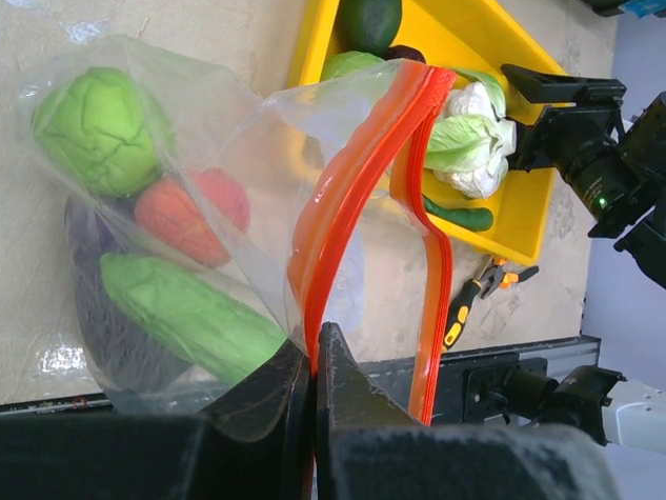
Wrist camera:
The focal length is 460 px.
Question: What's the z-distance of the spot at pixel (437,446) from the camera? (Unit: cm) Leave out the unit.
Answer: 3.1

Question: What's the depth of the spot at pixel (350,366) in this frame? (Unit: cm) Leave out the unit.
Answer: 10.1

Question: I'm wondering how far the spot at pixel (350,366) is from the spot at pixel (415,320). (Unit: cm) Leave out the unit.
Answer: 43.3

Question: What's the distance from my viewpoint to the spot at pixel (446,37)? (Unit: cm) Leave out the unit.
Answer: 50.2

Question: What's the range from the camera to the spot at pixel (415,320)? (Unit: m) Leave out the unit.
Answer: 0.521

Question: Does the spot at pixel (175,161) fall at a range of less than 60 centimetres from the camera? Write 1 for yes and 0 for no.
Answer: 1

